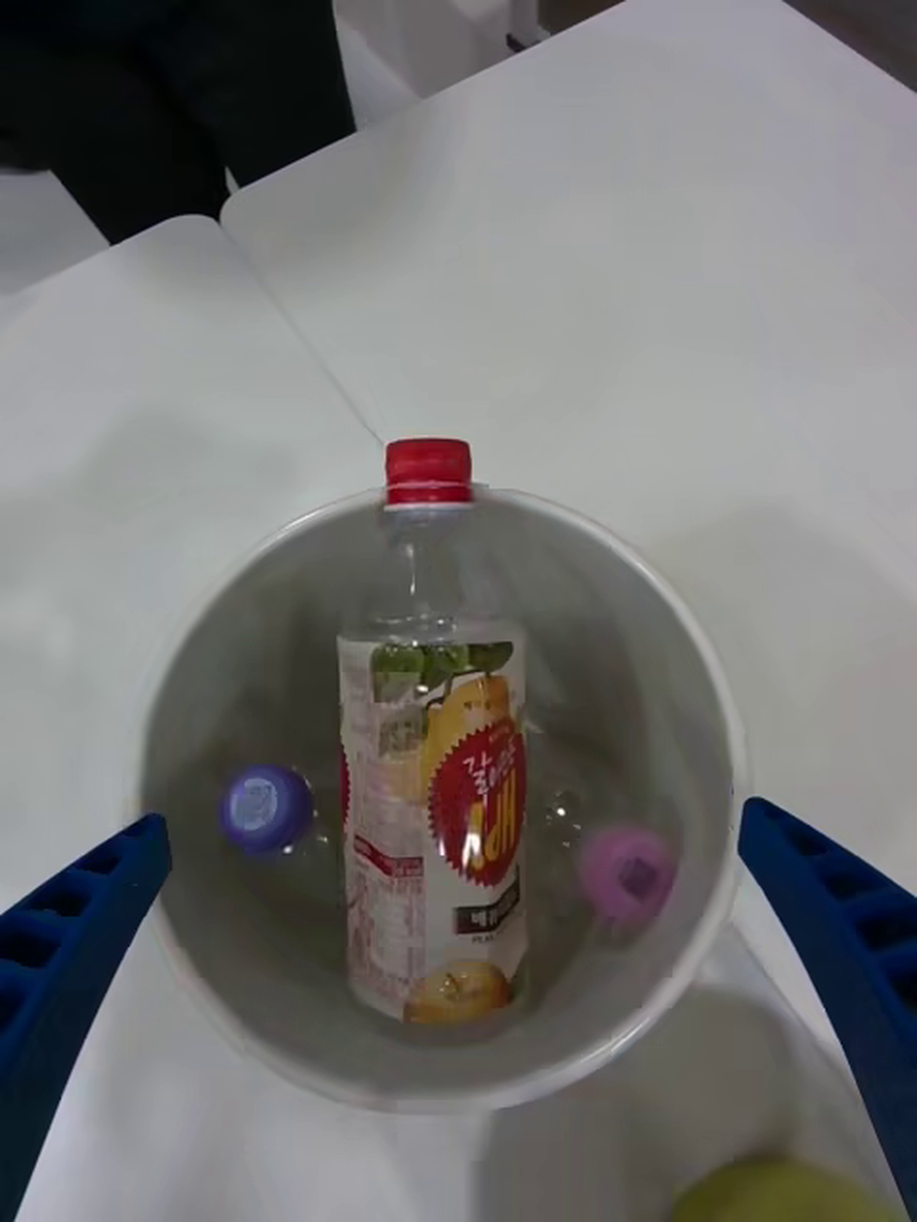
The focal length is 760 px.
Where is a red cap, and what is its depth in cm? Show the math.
Pixel: (411, 468)
Opposite edges: (386, 471), (470, 471)
Size in pixels = 470 - 386 = 84 px
Actual size ~ 2.9 cm
Depth = focal length * actual size / size in pixels = 760 * 2.9 / 84 = 26.2 cm
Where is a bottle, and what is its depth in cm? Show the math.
Pixel: (430, 676)
Opposite edges: (430, 439), (434, 1024)
Size in pixels = sqrt((434 - 430)**2 + (1024 - 439)**2) = 585 px
Actual size ~ 19.7 cm
Depth = focal length * actual size / size in pixels = 760 * 19.7 / 585 = 25.6 cm
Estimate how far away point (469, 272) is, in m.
0.63
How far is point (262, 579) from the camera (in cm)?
29.0
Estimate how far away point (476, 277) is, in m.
0.63
